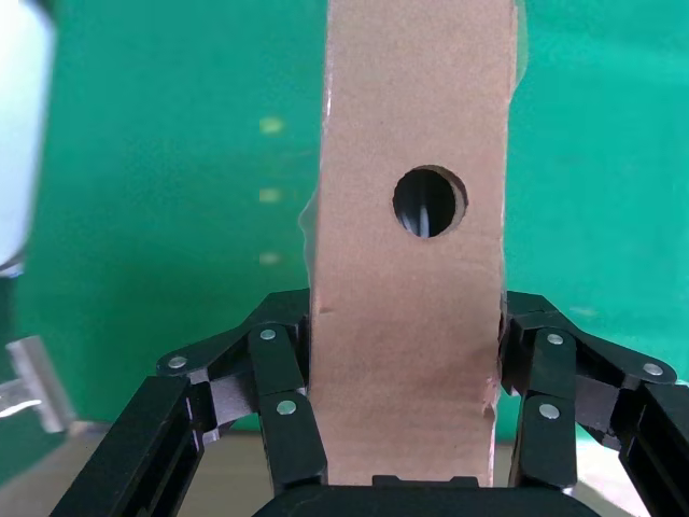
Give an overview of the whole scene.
A brown cardboard piece with a round hole and bits of clear film along its edges sits between the black fingers of a gripper. Behind it is a bright green surface with a few faint yellowish spots. Part of a pale, rounded object and a silvery metallic piece show at the left edge.
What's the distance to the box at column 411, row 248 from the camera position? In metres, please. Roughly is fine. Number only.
0.12
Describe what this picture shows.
A black robotic gripper has its fingers on either side of a brown cardboard object with a round hole in it, above a green surface.
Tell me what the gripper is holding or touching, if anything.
It appears to be gripping a brown cardboard object.
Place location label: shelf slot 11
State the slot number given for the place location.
Slot 11
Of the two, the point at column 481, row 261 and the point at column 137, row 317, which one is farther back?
point at column 137, row 317
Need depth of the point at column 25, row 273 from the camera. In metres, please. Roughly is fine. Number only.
0.40
